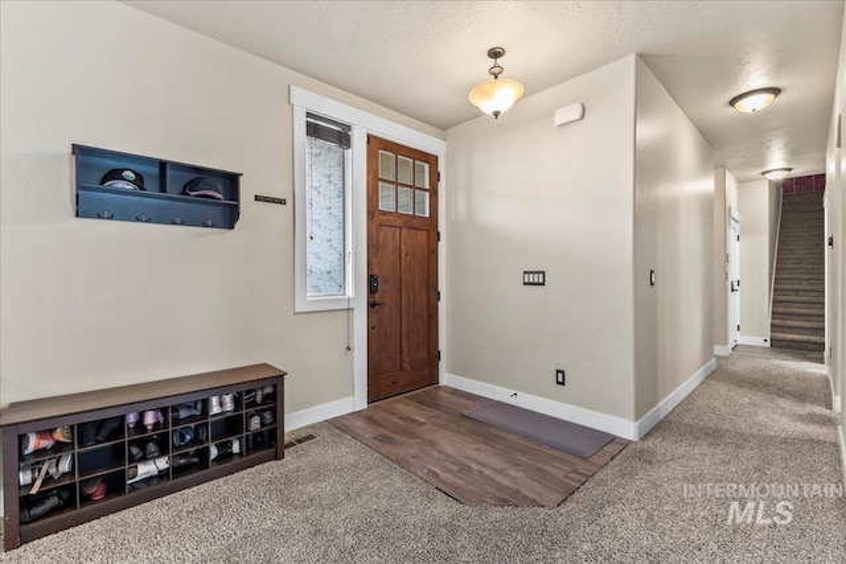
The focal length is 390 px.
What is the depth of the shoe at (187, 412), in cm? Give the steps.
Edge pixels: (171, 415), (203, 409)
Actual size across the view ≈ 19.3 cm
Size in the image = √((203 - 171)² + (415 - 409)²) = 33 px
Distance from the camera = focal length × actual size / size in the image = 390 × 19.3 / 33 = 228.1 cm
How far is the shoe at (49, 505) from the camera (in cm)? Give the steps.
Edge pixels: (20, 515), (71, 492)
Actual size across the view ≈ 27.1 cm
Size in the image = √((71 - 20)² + (515 - 492)²) = 56 px
Distance from the camera = focal length × actual size / size in the image = 390 × 27.1 / 56 = 188.7 cm
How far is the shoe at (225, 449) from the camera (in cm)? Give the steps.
Edge pixels: (210, 453), (240, 445)
Actual size across the view ≈ 19.9 cm
Size in the image = √((240 - 210)² + (453 - 445)²) = 31 px
Distance from the camera = focal length × actual size / size in the image = 390 × 19.9 / 31 = 250.4 cm
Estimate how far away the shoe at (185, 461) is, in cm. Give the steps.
Edge pixels: (170, 463), (199, 457)
Actual size across the view ≈ 17.5 cm
Size in the image = √((199 - 170)² + (463 - 457)²) = 30 px
Distance from the camera = focal length × actual size / size in the image = 390 × 17.5 / 30 = 227.5 cm
